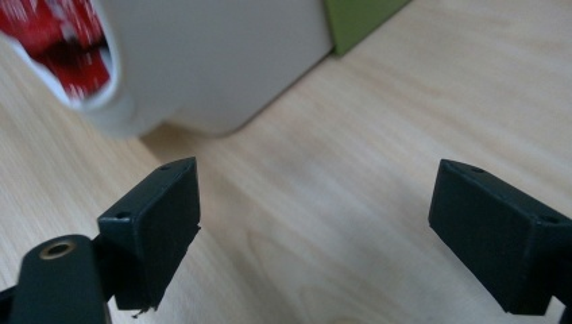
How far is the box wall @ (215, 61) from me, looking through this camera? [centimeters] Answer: Roughly 11.6 cm.
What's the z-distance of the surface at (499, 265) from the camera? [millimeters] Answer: Its depth is about 70 mm.
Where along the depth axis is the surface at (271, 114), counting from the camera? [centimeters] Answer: Roughly 16.1 cm from the viewpoint.
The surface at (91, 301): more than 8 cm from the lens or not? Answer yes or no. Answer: no
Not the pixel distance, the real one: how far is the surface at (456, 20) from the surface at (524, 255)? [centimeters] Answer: Estimated: 19.9 cm.
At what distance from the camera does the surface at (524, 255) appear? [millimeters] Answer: I'd estimate 64 mm.
